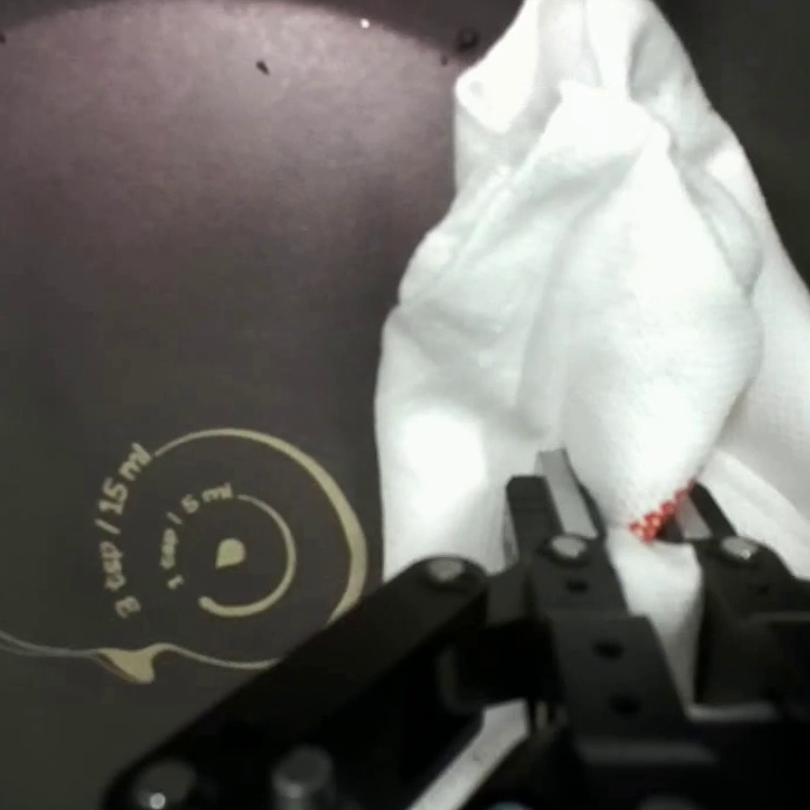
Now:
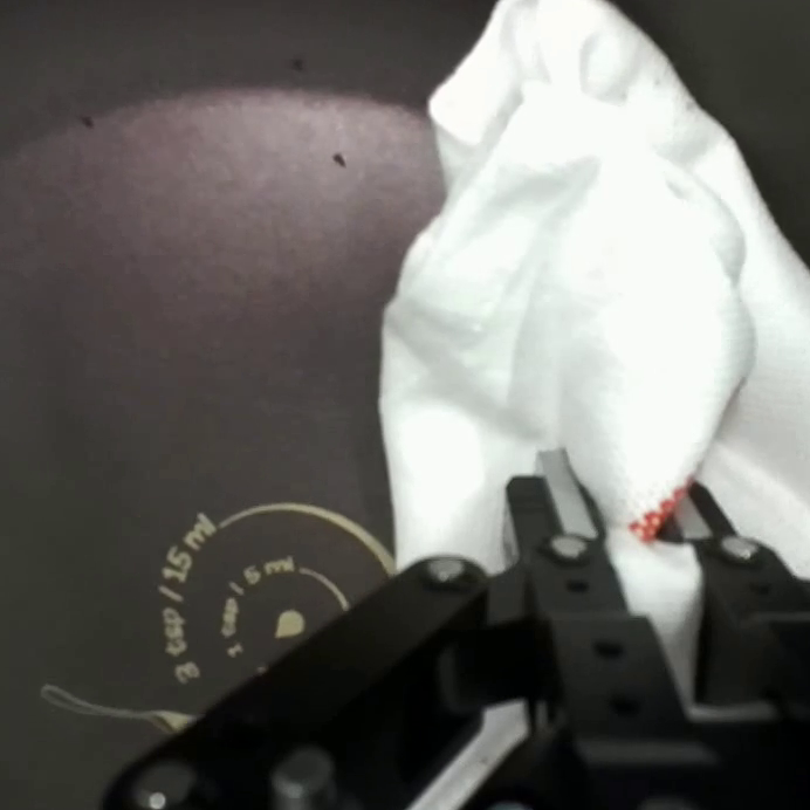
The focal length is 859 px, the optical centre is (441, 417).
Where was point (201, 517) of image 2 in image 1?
[136, 447]
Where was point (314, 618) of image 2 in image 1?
[259, 549]
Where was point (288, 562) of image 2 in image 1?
[226, 489]
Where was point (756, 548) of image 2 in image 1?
moved
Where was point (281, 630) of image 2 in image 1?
[221, 559]
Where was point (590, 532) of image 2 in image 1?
moved
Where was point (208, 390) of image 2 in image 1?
[138, 314]
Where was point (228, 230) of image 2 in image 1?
[151, 145]
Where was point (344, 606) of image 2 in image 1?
[286, 533]
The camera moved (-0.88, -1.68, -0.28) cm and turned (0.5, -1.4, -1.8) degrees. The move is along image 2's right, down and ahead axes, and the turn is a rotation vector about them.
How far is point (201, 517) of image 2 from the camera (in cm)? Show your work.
In image 1: (136, 447)
Lens distortion: small
With the camera's turn undone = (136, 447) rotated by (-0.5, 1.4, 1.8) degrees = (158, 445)
Disparity in y = 445 - 517 = -72 px
Pixels from centre = 445 - 417 = 28 px
Depth = (focal length * move down - pixels from centre * move ahead) / disparity = (859 * (-1.68) - 28 * (-0.28)) / (-72) = (-1443.12 - (-7.84)) / (-72) = -1435.28 / (-72) = 19.9 cm
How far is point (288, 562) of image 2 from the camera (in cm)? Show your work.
In image 1: (226, 489)
Lens distortion: small
With the camera's turn undone = (226, 489) rotated by (-0.5, 1.4, 1.8) degrees = (246, 490)
Disparity in y = 490 - 562 = -72 px
Pixels from centre = 490 - 417 = 73 px
Depth = (focal length * move down - pixels from centre * move ahead) / disparity = (859 * (-1.68) - 73 * (-0.28)) / (-72) = (-1443.12 - (-20.44)) / (-72) = -1422.68 / (-72) = 19.8 cm
